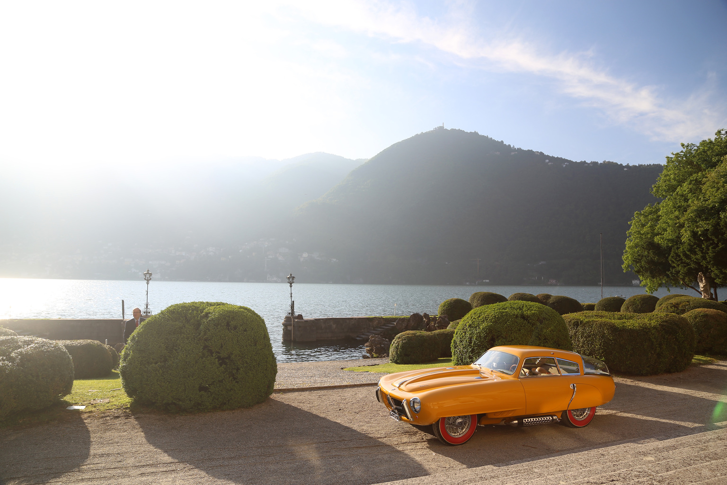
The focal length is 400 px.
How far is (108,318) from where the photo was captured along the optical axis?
2878cm

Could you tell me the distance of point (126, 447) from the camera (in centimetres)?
584

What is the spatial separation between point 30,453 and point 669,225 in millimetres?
33295

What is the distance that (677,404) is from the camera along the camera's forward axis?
8.63 meters

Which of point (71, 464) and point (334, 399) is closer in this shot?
point (71, 464)

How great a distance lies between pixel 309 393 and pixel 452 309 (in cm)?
2223

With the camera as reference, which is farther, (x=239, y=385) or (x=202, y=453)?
(x=239, y=385)

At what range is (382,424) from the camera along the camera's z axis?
7133mm

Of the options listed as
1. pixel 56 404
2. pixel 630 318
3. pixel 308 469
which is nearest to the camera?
pixel 308 469

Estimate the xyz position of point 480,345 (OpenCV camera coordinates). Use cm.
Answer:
(303, 266, 1025)

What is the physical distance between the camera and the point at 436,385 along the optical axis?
20.2ft

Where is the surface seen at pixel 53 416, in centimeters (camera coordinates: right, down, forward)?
(-537, 300, 684)

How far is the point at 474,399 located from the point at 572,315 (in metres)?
8.96

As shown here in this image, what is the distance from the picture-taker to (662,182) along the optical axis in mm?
29484

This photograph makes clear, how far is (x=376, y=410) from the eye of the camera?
26.3 feet

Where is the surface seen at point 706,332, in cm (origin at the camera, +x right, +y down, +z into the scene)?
(1329, 349, 1530)

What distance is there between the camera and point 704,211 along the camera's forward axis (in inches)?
910

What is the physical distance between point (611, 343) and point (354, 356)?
60.3ft

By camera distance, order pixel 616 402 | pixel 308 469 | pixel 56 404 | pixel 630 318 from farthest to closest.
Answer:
pixel 630 318, pixel 616 402, pixel 56 404, pixel 308 469

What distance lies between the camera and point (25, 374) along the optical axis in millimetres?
6570

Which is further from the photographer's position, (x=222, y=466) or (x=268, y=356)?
(x=268, y=356)

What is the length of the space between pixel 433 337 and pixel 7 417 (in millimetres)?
15349

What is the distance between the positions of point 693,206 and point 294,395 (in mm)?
26392
